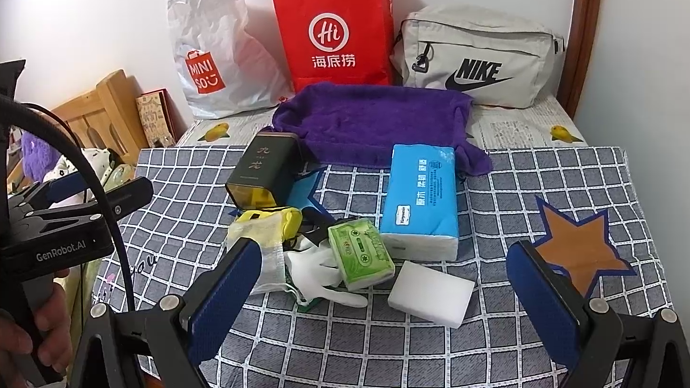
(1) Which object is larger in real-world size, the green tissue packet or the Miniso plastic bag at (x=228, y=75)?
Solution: The Miniso plastic bag
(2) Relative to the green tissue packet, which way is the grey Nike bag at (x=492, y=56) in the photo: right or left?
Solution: Right
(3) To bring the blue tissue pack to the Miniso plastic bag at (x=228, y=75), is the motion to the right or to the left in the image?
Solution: Left
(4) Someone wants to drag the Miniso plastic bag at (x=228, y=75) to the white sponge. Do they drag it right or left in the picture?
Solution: Right
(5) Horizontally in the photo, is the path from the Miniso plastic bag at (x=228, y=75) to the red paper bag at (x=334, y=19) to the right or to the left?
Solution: Right
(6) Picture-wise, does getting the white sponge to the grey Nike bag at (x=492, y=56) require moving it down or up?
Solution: Up
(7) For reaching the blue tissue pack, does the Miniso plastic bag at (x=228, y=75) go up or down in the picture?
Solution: Down
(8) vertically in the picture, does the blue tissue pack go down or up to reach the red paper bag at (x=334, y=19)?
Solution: Up
